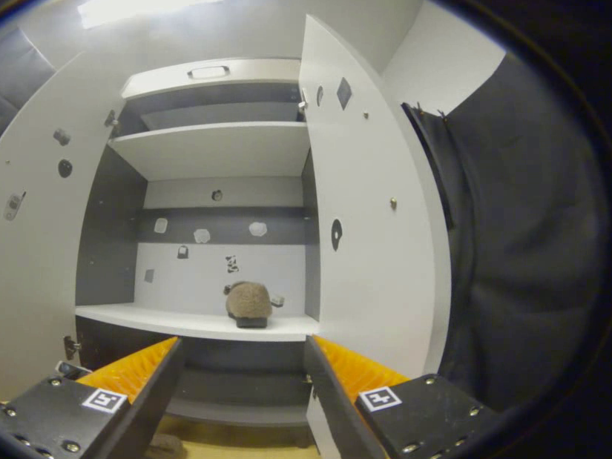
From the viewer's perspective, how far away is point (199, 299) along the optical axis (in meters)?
0.566

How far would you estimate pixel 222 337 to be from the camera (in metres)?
0.327

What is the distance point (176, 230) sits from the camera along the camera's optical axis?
60.9cm

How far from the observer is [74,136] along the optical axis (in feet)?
0.868

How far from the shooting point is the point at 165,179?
0.639 metres

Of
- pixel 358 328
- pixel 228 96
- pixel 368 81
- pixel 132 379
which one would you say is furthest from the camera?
pixel 228 96

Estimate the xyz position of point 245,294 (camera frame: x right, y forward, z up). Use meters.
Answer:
(-0.097, 0.374, -0.123)

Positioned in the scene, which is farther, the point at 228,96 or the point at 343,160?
the point at 228,96

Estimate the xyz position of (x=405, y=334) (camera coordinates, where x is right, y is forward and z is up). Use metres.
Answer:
(0.073, 0.140, -0.077)

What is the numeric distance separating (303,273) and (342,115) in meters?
0.474

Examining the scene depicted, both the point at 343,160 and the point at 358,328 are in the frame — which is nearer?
the point at 358,328

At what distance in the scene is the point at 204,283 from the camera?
58.1 centimetres

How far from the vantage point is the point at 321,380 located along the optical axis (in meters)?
0.105

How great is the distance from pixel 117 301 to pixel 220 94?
2.270ft

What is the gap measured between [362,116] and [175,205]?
616 millimetres

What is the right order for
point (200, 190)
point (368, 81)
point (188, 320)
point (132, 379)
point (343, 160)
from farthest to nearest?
point (200, 190), point (188, 320), point (343, 160), point (368, 81), point (132, 379)

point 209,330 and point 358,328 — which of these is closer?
point 358,328

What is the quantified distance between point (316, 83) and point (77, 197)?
0.521m

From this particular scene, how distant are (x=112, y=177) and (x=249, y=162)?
369 mm

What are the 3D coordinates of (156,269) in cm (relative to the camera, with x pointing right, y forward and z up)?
(-41.8, 56.8, -12.9)

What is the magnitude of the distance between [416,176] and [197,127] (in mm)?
479

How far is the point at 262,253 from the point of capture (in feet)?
2.065

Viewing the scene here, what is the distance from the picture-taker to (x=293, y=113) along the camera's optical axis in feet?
2.044
